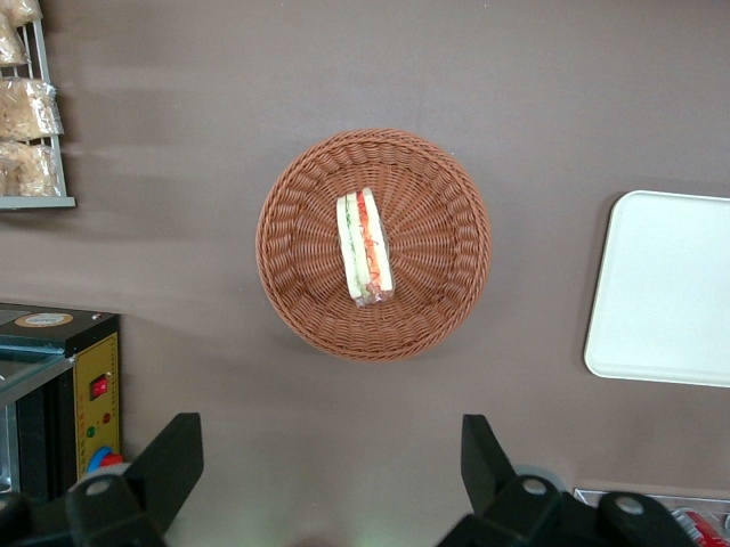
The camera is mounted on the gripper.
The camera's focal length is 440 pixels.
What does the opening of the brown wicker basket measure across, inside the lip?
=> 27.5 cm
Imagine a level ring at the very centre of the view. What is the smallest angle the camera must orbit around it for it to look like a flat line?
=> 80°
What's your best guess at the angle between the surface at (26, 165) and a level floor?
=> 19°
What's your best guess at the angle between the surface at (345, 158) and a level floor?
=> 60°
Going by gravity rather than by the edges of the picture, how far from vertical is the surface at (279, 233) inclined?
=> 32°
